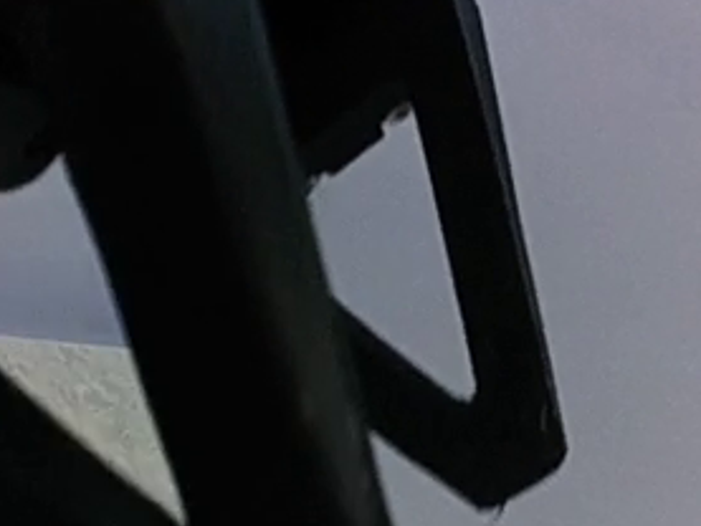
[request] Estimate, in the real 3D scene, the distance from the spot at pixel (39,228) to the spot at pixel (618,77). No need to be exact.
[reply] 50 cm
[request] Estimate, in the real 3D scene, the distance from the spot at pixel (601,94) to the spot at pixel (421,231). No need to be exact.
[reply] 19 cm
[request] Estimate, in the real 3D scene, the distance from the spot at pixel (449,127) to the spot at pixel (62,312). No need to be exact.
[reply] 75 cm
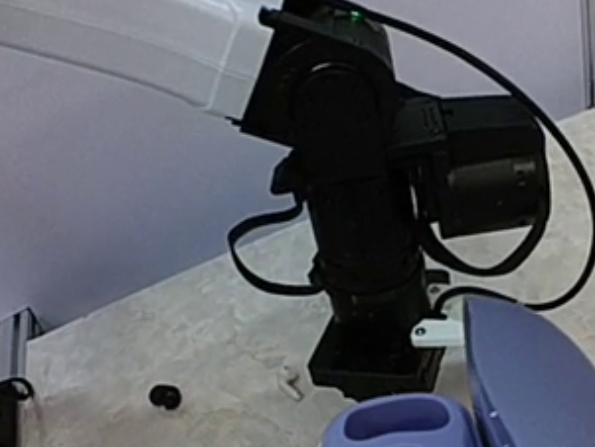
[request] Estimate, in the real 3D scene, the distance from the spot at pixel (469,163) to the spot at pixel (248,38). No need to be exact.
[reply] 12 cm
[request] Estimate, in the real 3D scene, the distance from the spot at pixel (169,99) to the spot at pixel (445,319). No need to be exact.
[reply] 39 cm
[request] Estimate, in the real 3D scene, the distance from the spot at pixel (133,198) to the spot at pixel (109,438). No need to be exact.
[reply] 26 cm
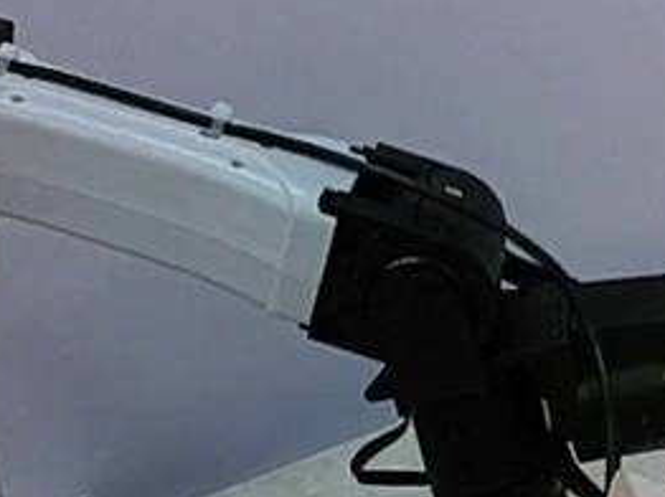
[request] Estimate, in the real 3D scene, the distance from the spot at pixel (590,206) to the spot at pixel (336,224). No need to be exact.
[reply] 52 cm
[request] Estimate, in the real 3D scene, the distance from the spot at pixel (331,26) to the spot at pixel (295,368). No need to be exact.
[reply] 30 cm
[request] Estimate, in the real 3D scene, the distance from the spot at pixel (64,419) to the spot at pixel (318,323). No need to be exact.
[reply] 49 cm
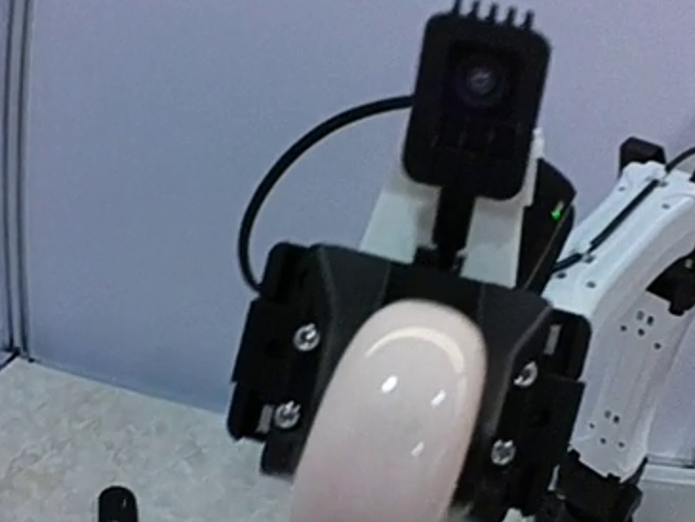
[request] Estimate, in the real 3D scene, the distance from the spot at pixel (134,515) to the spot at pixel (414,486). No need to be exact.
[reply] 58 cm
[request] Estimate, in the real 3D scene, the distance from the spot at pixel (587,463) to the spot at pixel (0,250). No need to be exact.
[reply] 79 cm
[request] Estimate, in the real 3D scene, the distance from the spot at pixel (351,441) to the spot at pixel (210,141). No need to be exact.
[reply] 70 cm
